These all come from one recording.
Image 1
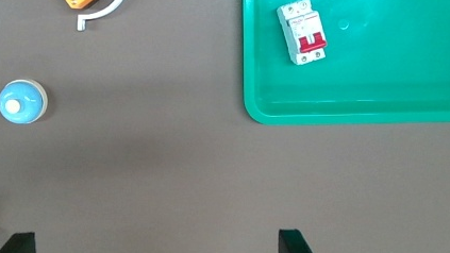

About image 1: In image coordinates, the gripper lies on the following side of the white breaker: left.
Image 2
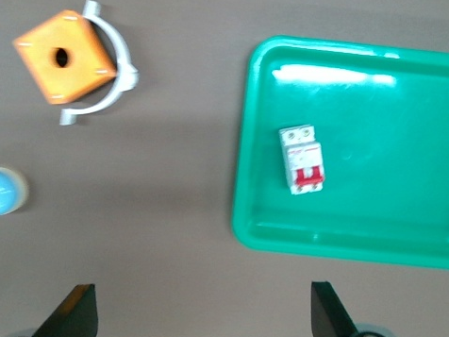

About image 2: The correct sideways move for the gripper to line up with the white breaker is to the right.
